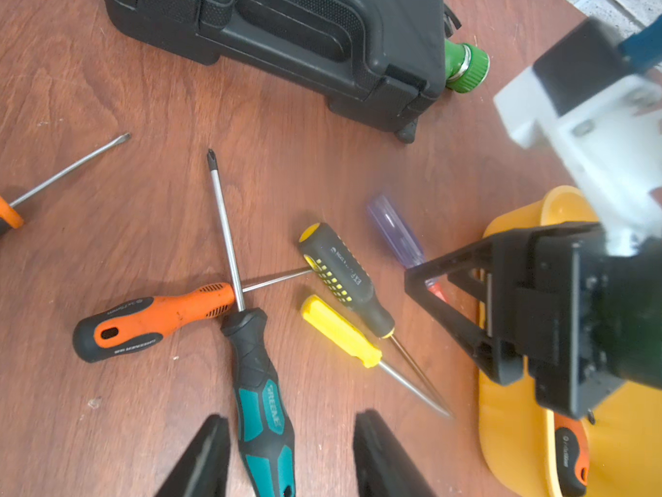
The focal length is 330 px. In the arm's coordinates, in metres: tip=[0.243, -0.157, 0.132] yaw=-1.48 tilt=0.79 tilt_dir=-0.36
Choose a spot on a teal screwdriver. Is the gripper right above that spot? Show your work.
Teal screwdriver: pixel (257, 370)
Going straight down, the gripper lands at: (216, 366)
Error right in the image ≈ 0.019 m
Error up in the image ≈ 0.000 m
Image right, in the arm's axes = (cos(yaw), sin(yaw)) = (cos(-1.48), sin(-1.48)) = (0.091, -0.996)
Image up, in the arm's axes = (-sin(yaw), cos(yaw)) = (0.996, 0.091)
Move = error right × image right + error up × image up = 0.019 × (0.091, -0.996) + 0.000 × (0.996, 0.091) = (0.002, -0.019) m
Goal = tip + move = (0.243, -0.157) + (0.002, -0.019) = (0.245, -0.176) m
Length of the move = √(0.002² + (-0.019)²) = 0.019 m
Lined up (within 0.02 m)? 0.019 < 0.02, so yes
